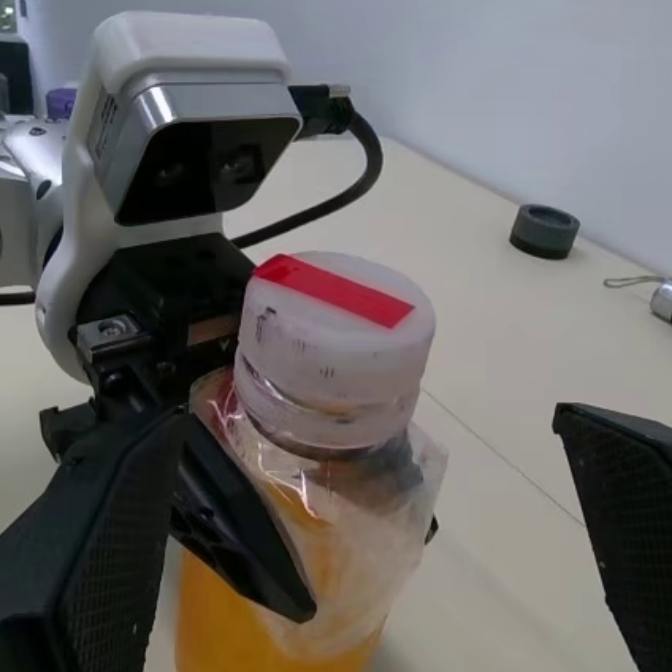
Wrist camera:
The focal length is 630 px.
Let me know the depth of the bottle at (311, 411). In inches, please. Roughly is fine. ~5 inches
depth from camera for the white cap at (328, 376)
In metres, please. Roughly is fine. ~0.12 metres
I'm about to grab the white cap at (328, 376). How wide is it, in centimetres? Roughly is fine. ~4 centimetres
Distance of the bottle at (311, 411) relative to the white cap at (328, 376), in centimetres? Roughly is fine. ~1 centimetre
